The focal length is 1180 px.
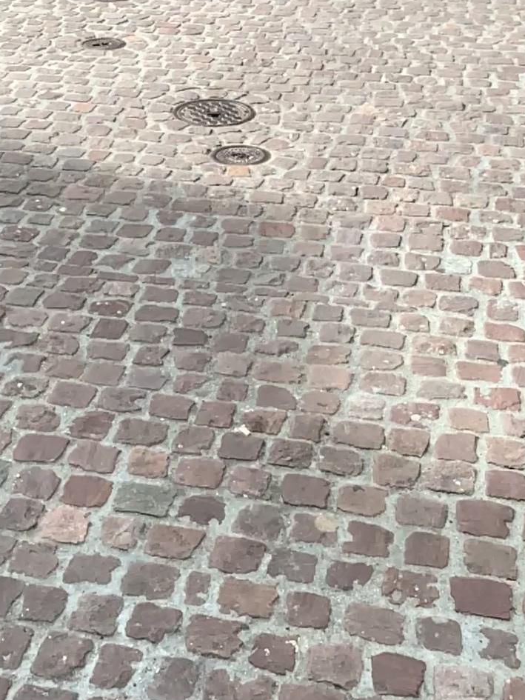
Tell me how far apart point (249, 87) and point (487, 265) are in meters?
1.66

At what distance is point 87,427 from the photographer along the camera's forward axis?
8.28 ft

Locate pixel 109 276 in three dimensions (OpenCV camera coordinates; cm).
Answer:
(-41, -20, 317)

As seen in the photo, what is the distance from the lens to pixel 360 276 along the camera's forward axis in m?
3.24

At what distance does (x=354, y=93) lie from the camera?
4605mm

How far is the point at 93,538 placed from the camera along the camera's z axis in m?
2.19

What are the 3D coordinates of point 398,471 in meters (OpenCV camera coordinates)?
(0.28, 0.25, 2.44)

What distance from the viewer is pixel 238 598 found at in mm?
2068

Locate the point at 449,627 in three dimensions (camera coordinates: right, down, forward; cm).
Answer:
(31, 47, 204)

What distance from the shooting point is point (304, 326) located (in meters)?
2.97

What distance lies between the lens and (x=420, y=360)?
285cm

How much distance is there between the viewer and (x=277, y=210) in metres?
3.61

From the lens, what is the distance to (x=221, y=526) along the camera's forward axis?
2.25 m
